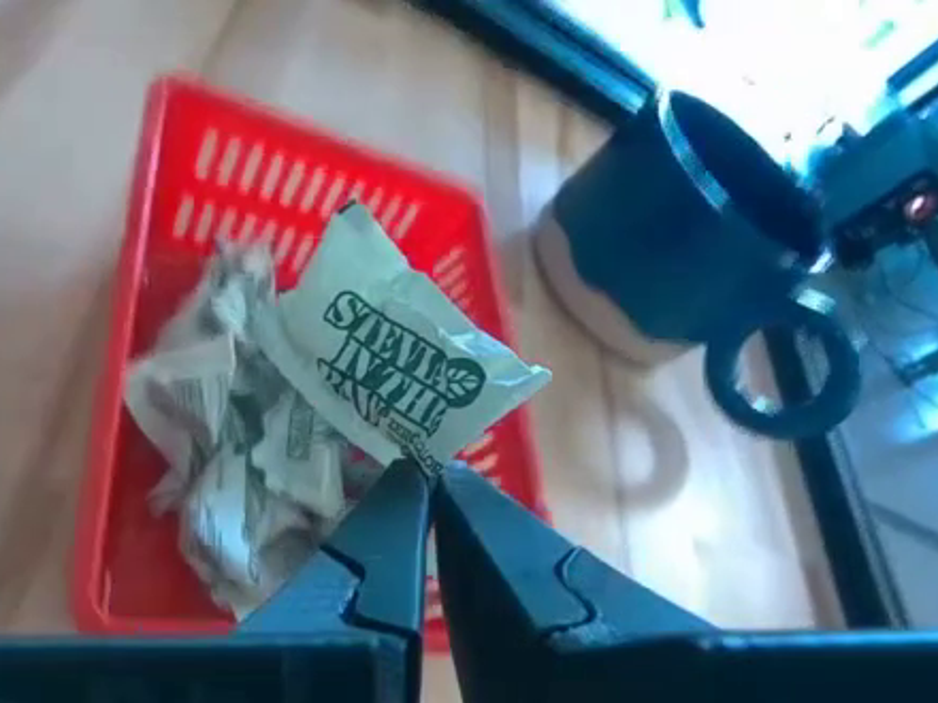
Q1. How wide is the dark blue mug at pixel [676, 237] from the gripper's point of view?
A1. Approx. 0.151 m

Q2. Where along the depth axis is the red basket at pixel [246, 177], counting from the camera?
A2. Approx. 0.218 m

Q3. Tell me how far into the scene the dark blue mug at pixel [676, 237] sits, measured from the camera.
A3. Approx. 0.280 m

